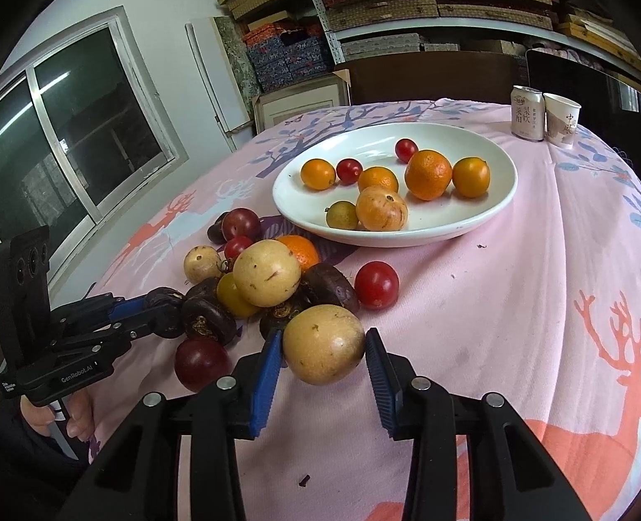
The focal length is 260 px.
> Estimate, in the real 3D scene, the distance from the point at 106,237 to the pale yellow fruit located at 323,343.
approximately 51.6 inches
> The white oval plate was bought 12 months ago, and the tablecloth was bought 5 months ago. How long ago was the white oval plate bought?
12 months ago
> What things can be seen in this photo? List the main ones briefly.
Round fruits, oval plate, tablecloth, can, paper cup, black grippers, window, shelves
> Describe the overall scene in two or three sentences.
A table covered with a pink patterned cloth holds a pile of round fruits and dark oval items, with more small fruits on a white plate behind them. A black gripper with blue-edged fingers reaches in from the bottom, and another black device is at the left. A window and shelves of stacked goods are in the background.
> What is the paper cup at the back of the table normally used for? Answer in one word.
Drinking
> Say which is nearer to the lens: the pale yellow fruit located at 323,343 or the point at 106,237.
the pale yellow fruit located at 323,343
